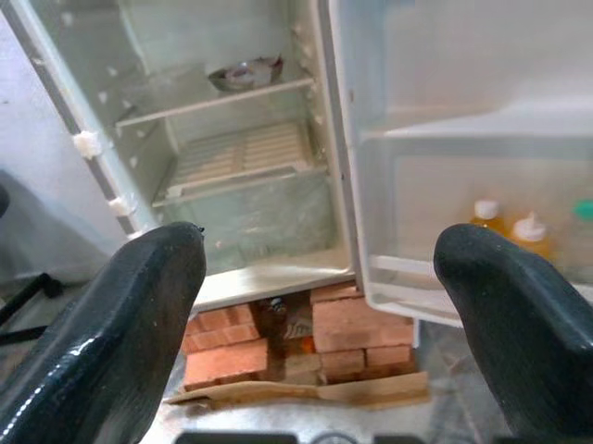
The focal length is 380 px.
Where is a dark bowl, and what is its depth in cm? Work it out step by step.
Position in the image: (244, 72)
Opposite edges: (212, 84), (282, 66)
Size in pixels = sqrt((282 - 212)^2 + (84 - 66)^2) = 72 px
Physical size: about 13.6 cm
Depth = focal length * physical size / size in pixels = 380 * 13.6 / 72 = 71.8 cm
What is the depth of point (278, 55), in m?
0.87
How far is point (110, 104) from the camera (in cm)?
67.7
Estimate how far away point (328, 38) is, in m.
0.53
